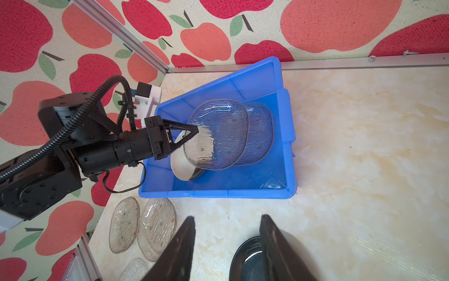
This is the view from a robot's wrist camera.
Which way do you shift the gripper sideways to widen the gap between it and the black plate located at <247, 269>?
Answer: Left.
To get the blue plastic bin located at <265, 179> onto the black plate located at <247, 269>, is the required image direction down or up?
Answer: Down.
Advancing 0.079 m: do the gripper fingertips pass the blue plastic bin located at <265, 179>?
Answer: Nope.
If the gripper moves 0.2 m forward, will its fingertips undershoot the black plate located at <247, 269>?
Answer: Nope.
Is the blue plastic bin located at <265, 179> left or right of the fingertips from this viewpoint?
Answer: Right.
